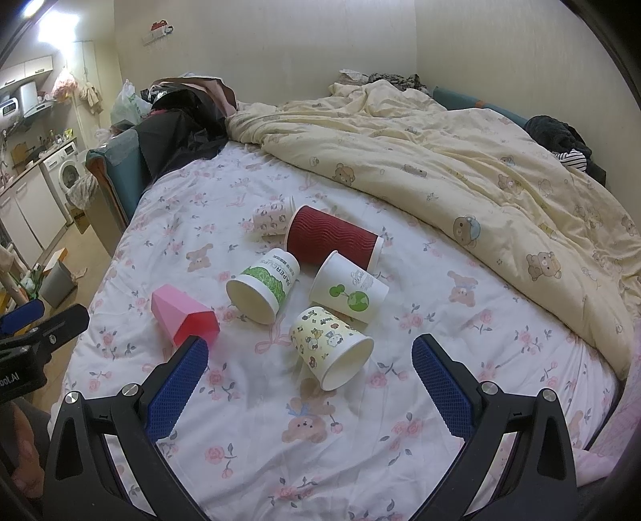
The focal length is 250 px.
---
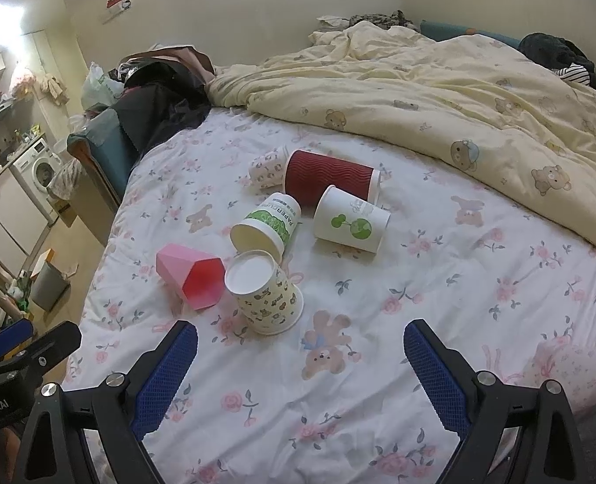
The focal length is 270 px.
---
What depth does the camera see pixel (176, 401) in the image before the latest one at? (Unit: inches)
2.9 in
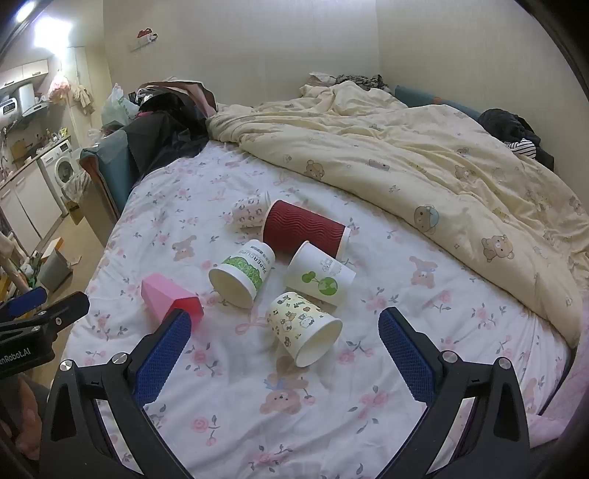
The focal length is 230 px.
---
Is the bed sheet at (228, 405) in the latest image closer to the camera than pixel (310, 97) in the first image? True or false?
True
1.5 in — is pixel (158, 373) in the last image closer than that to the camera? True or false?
False
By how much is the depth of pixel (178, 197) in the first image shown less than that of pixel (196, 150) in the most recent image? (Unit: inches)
10.7 in
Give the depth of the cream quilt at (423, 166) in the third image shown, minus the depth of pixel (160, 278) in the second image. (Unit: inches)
4.7 in
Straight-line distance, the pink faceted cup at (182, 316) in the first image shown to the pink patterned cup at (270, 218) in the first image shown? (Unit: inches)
8.8 in
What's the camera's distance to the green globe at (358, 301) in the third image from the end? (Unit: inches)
10.8 in
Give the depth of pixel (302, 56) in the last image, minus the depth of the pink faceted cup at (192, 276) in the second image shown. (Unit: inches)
35.8 in
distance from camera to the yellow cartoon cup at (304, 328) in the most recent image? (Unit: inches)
8.7 in
